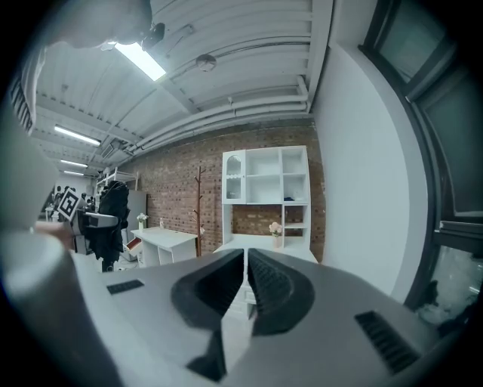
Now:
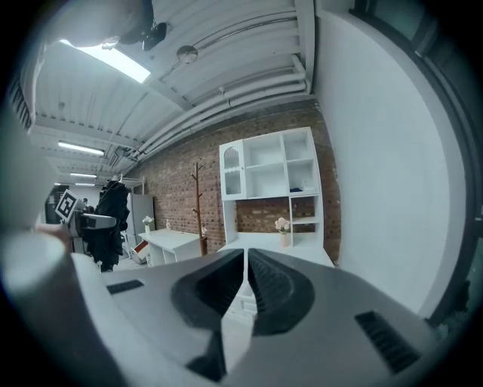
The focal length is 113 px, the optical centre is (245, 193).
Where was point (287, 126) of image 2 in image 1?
[285, 141]
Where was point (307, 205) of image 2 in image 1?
[297, 212]
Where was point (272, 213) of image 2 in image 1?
[266, 218]
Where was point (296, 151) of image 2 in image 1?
[291, 165]
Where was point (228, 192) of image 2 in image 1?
[228, 196]
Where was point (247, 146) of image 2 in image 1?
[248, 156]
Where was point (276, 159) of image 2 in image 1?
[274, 170]
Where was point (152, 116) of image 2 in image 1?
[155, 113]
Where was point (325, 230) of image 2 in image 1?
[311, 235]
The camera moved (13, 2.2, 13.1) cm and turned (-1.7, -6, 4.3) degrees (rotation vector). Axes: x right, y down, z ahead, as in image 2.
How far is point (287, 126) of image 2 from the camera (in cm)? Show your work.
In image 1: (285, 141)
Lens distortion: too large to triangulate
Depth ≈ 132.9 cm
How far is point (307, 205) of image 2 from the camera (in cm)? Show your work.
In image 1: (297, 212)
Lens distortion: too large to triangulate
Depth ≈ 122.5 cm
